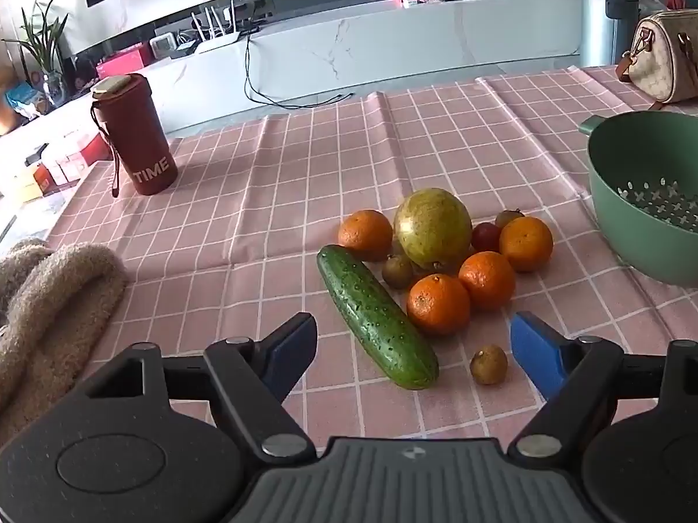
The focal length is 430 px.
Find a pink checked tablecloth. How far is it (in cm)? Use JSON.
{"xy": [295, 189], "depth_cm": 47.3}
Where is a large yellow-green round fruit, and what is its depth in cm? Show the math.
Position in the image: (433, 227)
Opposite edges: (393, 231), (472, 231)
Span in pixels = 472 - 393 = 79 px
Actual span ≈ 6.1 cm
Distance from the camera = focal length * actual span / span in pixels = 430 * 6.1 / 79 = 33.2 cm
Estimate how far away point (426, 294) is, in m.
0.29
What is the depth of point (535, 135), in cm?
50.3
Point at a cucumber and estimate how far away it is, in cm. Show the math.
Position in the image: (376, 318)
Opposite edges: (353, 334), (395, 302)
Span in pixels = sqrt((395 - 353)^2 + (334 - 302)^2) = 53 px
Actual span ≈ 3.7 cm
Distance from the camera = focal length * actual span / span in pixels = 430 * 3.7 / 53 = 30.0 cm
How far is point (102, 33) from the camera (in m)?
1.54
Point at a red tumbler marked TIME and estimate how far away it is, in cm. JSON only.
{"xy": [136, 134], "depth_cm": 46.0}
